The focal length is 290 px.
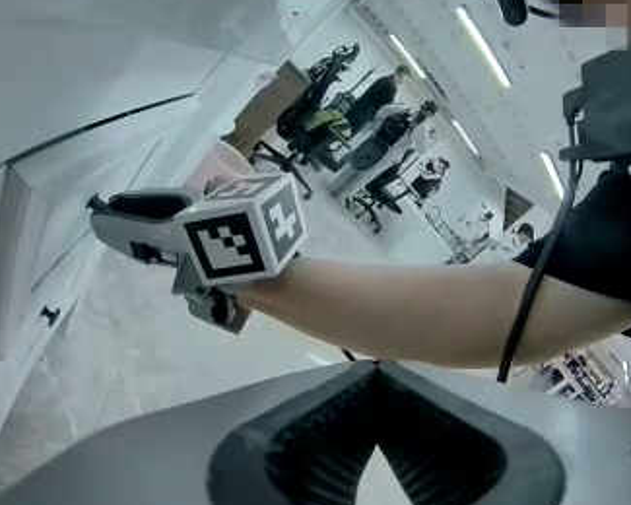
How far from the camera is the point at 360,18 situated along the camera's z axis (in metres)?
4.642

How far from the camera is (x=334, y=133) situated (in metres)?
2.076

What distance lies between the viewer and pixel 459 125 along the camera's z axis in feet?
16.424

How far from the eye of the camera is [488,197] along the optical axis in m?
5.056

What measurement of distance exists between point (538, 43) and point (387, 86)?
184.5 centimetres

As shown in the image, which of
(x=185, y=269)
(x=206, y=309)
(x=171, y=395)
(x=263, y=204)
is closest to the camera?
(x=263, y=204)

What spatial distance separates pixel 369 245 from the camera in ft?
10.564

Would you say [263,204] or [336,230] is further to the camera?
[336,230]

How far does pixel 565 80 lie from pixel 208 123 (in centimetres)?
373.9

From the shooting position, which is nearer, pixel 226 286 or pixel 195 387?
pixel 226 286

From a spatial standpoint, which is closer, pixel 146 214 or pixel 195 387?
pixel 146 214

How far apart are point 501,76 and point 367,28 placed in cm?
316.3

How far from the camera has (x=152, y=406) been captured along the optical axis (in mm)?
713

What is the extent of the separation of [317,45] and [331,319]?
6.098 metres

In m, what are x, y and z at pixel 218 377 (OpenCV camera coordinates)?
(-0.316, 0.400, 0.922)

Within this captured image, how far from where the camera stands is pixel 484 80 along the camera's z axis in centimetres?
394.3

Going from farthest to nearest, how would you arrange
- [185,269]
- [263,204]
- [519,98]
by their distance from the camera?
[519,98] > [185,269] > [263,204]

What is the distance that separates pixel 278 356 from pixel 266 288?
0.988m

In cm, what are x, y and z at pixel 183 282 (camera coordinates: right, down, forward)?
(-11.6, 2.7, 25.6)

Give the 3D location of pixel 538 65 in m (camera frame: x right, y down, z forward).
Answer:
(2.595, -2.240, 2.441)

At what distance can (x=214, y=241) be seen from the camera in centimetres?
22.1

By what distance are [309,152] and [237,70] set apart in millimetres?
1473

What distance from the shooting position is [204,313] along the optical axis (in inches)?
11.49
